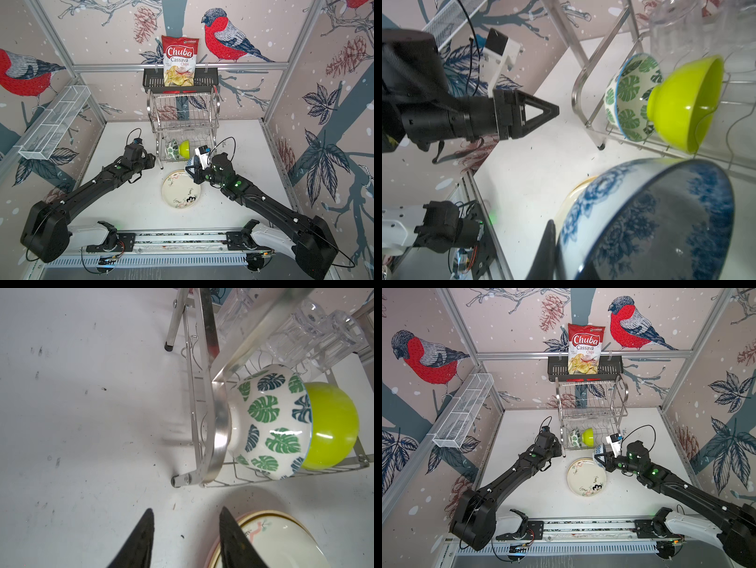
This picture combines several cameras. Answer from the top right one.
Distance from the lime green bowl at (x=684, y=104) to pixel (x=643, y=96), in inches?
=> Roughly 4.9 in.
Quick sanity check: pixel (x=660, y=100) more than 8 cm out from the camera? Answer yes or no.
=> yes
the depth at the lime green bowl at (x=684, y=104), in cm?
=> Roughly 17.0 cm.
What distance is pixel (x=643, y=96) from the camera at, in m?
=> Looks like 0.288 m.
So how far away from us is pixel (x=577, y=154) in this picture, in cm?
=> About 39.4 cm.
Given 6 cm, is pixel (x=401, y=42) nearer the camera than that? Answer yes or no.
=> no
